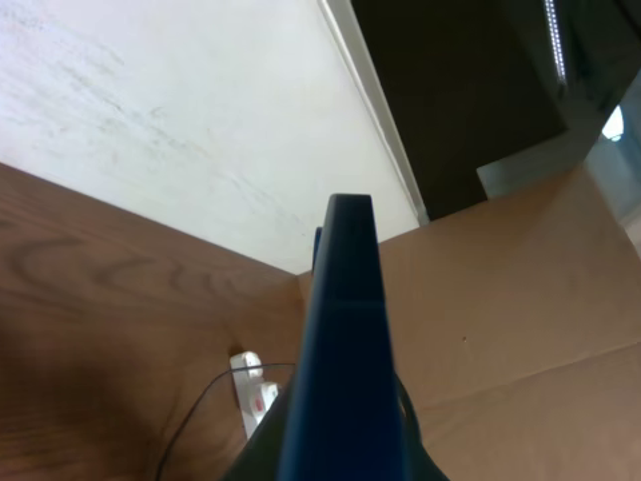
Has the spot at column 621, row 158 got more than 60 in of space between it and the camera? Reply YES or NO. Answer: YES
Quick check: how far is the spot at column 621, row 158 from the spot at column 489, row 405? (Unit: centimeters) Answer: 294.1 cm
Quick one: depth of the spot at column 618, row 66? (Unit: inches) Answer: Roughly 29.5 in.
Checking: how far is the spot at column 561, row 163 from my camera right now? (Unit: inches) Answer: I'd estimate 39.1 in.
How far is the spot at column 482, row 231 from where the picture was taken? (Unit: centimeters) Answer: The spot at column 482, row 231 sits about 101.8 cm away.
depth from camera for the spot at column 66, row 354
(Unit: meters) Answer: Around 0.443 m.
